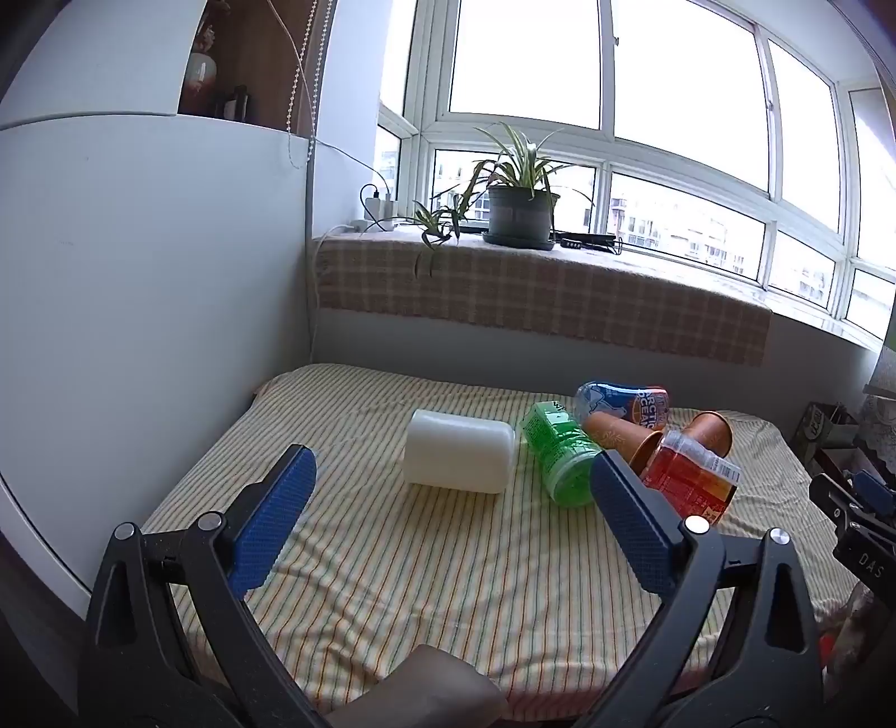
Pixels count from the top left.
The width of the white plastic cup at (449, 451) is 68 millimeters.
The overall length of the white plastic cup at (449, 451) works out to 97 millimeters.
As the crow flies, the green bottle at (561, 446) to the white plastic cup at (449, 451) is 105 millimeters.
The depth of the green bottle at (561, 446) is 304 millimeters.
